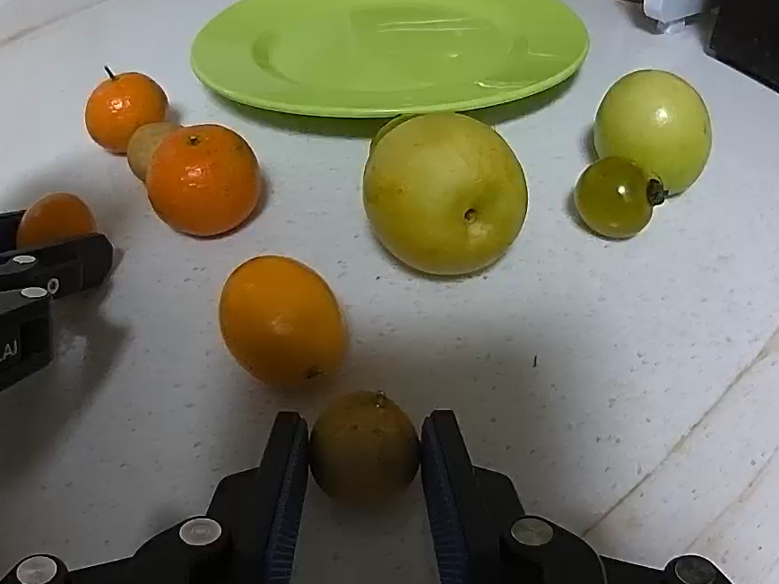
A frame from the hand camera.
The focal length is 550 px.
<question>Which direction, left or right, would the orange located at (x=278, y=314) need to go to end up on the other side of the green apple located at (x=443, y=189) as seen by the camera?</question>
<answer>right</answer>
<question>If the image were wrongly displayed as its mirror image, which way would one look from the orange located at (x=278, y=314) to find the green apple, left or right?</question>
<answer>left</answer>
